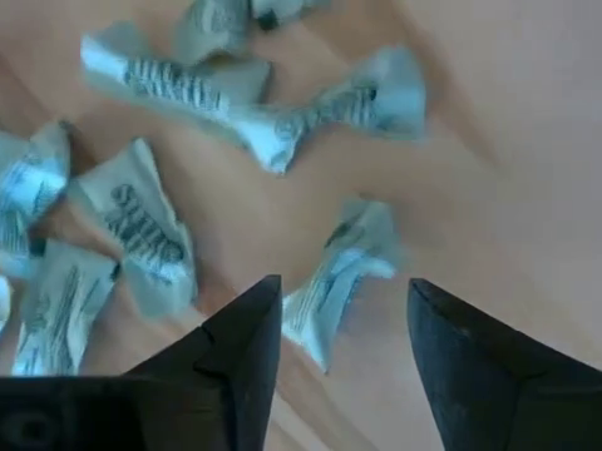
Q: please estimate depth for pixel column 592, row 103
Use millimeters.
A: It's roughly 123 mm from the lens.
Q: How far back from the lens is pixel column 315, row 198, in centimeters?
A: Somewhere near 13.5 cm.
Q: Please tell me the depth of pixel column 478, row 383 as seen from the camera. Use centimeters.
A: That's 7.1 cm.
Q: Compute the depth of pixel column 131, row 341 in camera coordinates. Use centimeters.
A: It's roughly 14.7 cm from the lens.
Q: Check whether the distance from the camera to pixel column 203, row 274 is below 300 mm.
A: yep
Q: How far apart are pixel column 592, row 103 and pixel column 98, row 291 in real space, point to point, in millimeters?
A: Looks like 174 mm.
